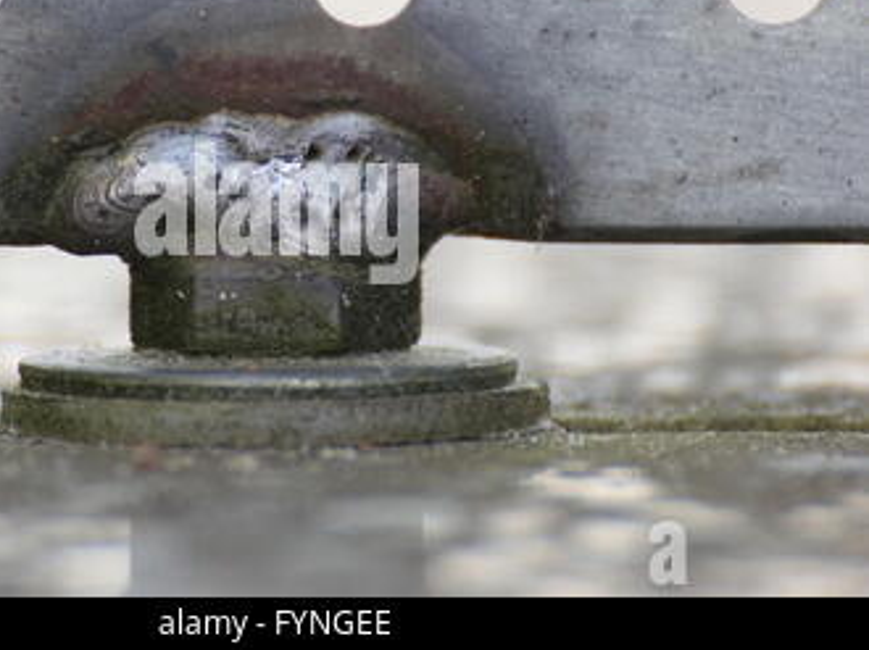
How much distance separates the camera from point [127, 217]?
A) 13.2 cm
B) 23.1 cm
B
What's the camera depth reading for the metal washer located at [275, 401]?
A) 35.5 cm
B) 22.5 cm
B
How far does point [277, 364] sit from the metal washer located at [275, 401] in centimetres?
0.4 cm
